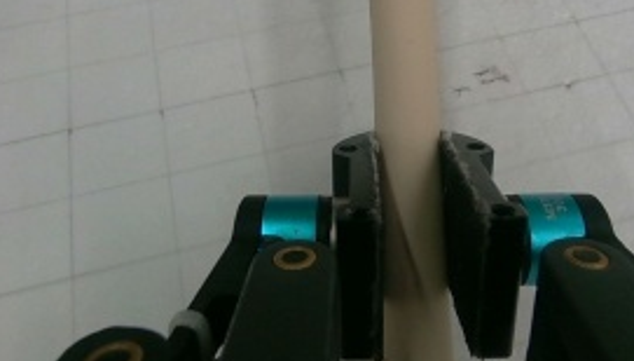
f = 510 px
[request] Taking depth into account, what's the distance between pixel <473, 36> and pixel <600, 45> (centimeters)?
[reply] approx. 3.6 centimeters
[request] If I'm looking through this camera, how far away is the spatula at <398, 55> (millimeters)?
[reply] approx. 89 millimeters
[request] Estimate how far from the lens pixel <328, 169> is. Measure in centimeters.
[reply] approx. 12.8 centimeters
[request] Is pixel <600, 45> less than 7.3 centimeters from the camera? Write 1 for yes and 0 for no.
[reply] 0
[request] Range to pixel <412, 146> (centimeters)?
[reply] approx. 8.6 centimeters
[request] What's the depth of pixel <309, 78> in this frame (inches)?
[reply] approx. 5.5 inches
